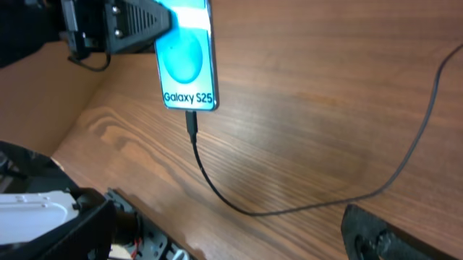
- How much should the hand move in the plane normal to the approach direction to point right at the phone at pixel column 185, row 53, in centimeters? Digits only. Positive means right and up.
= [-4, 5]
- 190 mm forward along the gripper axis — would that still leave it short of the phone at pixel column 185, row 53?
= No
